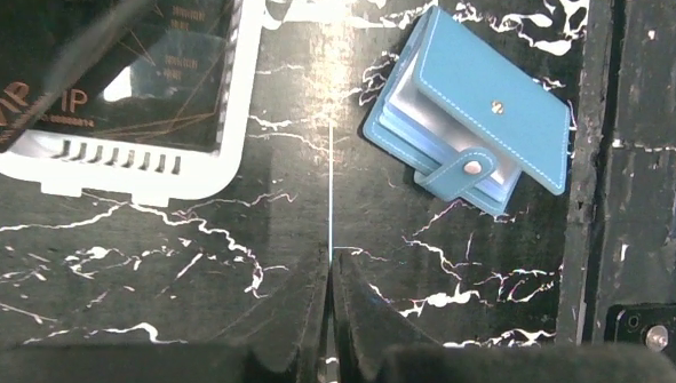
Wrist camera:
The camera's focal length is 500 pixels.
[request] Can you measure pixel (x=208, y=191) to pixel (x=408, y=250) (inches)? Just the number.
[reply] 5.1
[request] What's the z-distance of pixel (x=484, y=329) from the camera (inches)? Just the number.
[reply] 12.4
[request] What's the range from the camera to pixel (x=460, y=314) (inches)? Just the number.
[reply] 12.1
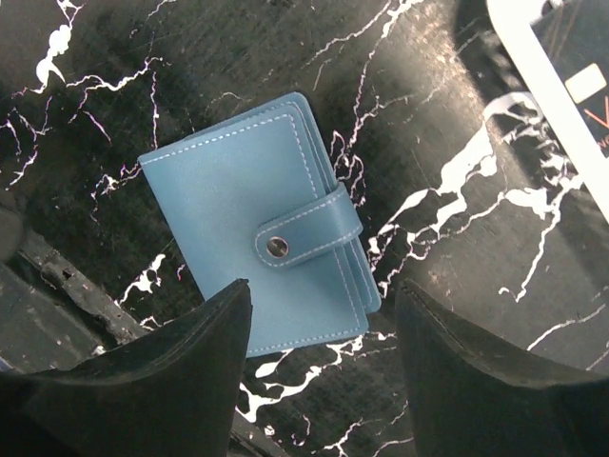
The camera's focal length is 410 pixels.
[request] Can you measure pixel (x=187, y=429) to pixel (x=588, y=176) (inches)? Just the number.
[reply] 5.2
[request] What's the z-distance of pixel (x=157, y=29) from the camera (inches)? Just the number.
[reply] 6.9
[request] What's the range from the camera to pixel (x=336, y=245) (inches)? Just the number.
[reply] 6.7
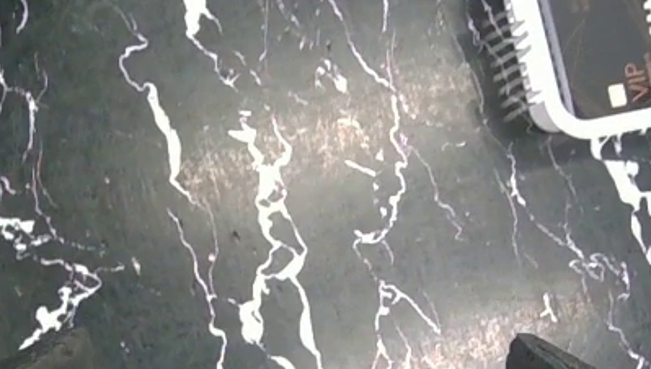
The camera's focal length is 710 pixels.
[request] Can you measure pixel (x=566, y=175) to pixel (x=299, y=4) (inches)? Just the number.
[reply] 6.7
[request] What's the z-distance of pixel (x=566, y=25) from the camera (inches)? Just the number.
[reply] 15.1
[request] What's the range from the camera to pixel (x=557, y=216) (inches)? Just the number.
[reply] 15.3
